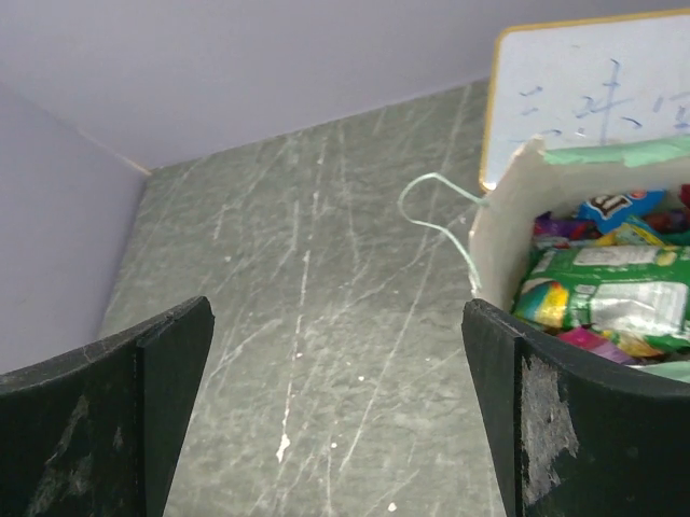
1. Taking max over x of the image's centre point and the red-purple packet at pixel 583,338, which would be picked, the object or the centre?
The object.
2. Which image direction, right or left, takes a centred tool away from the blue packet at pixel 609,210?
Left.
